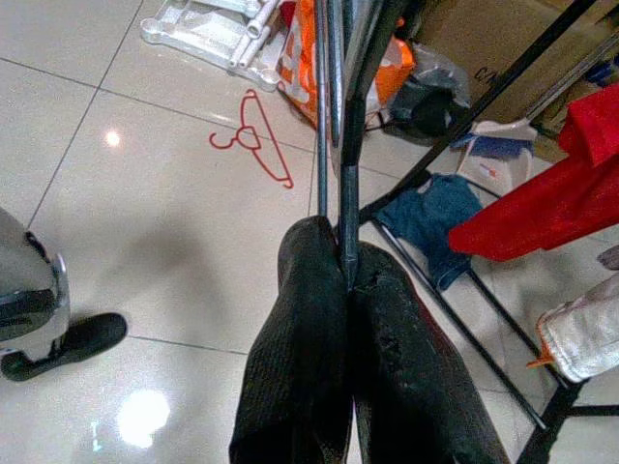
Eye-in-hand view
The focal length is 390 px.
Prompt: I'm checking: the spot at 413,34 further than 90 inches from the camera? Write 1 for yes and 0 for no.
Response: 0

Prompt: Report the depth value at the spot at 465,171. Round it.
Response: Roughly 124 centimetres.

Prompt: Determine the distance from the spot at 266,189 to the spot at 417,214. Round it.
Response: About 39 centimetres apart.

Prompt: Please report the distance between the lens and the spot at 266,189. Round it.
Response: Its depth is about 95 centimetres.

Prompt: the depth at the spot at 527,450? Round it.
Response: About 85 centimetres from the camera.

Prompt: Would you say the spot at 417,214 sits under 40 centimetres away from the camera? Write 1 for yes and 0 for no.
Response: 0

